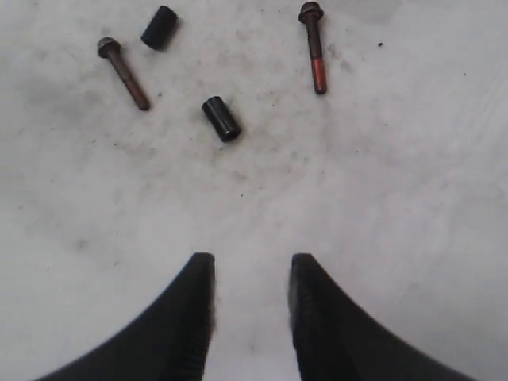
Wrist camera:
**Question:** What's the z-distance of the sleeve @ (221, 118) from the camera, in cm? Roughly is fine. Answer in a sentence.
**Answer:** The sleeve @ (221, 118) has a depth from the camera of 30 cm.

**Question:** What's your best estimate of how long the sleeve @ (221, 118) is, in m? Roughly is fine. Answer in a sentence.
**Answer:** The true length of the sleeve @ (221, 118), not its pixel size, is 0.04 m.

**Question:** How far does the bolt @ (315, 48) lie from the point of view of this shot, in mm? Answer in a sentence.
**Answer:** The range from the camera to the bolt @ (315, 48) is 309 mm.

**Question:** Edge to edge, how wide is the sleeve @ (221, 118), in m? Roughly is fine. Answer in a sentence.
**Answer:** The real-world width of the sleeve @ (221, 118) is close to 0.02 m.

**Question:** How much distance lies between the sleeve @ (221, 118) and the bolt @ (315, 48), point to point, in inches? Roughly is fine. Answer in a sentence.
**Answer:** Measured point to point, the sleeve @ (221, 118) and the bolt @ (315, 48) are 4 in apart.

